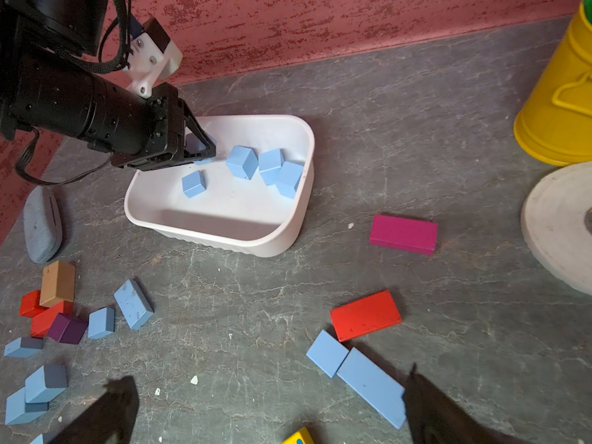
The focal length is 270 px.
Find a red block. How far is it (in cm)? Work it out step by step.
Pixel: (368, 316)
Edge pixels: (334, 326), (395, 306)
Apparent size = sqrt((395 - 334)^2 + (326 - 306)^2) = 64 px
Real size ≈ 6.0 cm
Depth = focal length * real size / apparent size = 270 * 6.0 / 64 = 25.3 cm
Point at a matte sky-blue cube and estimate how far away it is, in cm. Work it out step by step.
Pixel: (327, 353)
Edge pixels: (318, 365), (337, 340)
Apparent size = sqrt((337 - 318)^2 + (365 - 340)^2) = 31 px
Real size ≈ 2.9 cm
Depth = focal length * real size / apparent size = 270 * 2.9 / 31 = 25.3 cm
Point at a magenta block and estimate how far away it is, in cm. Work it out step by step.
Pixel: (398, 232)
Edge pixels: (401, 249), (407, 219)
Apparent size = sqrt((407 - 401)^2 + (249 - 219)^2) = 31 px
Real size ≈ 3.2 cm
Depth = focal length * real size / apparent size = 270 * 3.2 / 31 = 27.9 cm
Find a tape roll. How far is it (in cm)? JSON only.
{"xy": [549, 231], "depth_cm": 24.4}
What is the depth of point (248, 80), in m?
0.49
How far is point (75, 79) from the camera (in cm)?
21.8
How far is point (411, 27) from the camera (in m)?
0.40
